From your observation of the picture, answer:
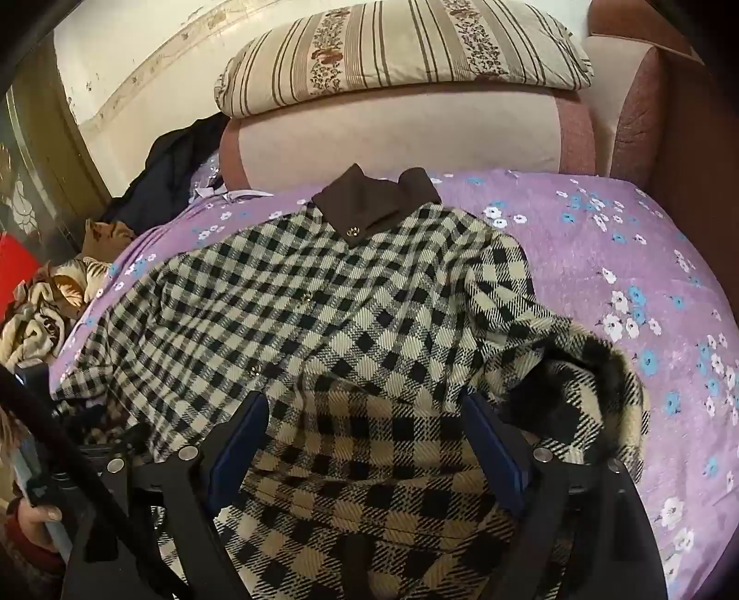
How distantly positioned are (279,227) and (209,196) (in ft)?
1.21

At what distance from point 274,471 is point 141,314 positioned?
280 mm

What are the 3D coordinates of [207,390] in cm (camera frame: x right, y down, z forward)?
(-14.3, 6.9, 22.3)

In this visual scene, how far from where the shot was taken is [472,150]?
0.39 meters

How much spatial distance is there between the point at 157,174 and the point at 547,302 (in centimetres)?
85.1

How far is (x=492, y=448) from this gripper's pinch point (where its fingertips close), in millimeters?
65

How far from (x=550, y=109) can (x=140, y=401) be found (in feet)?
2.28

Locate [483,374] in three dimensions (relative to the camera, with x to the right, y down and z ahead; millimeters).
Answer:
(83, 42, 183)

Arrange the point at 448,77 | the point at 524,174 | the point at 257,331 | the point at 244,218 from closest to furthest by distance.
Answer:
1. the point at 257,331
2. the point at 448,77
3. the point at 524,174
4. the point at 244,218

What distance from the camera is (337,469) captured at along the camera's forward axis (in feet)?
0.53

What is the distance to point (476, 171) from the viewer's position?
413mm

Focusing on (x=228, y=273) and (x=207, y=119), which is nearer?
(x=228, y=273)

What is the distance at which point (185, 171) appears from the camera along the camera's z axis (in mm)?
580

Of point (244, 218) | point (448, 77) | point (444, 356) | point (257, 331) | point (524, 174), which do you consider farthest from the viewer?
point (244, 218)

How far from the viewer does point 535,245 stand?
26.1cm

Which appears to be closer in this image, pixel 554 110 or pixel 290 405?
pixel 290 405

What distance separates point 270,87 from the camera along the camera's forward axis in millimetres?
370

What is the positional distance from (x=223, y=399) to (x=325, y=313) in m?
0.12

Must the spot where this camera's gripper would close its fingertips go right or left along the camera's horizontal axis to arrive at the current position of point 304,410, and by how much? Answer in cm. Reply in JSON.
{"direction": "left", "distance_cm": 4.4}

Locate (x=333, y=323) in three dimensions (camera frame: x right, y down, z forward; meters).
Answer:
(-0.027, 0.008, 0.242)

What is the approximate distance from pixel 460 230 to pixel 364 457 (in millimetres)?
225

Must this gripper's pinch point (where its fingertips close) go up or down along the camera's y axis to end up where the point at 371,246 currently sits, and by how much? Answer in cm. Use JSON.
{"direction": "up", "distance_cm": 10.8}

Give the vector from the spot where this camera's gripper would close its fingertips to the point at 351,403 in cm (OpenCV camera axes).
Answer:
(-0.9, 2.0, 4.4)

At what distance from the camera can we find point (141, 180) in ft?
1.76

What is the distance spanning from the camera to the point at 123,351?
26.0 centimetres

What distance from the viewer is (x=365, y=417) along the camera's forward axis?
16.9 centimetres

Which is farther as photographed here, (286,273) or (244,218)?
(244,218)
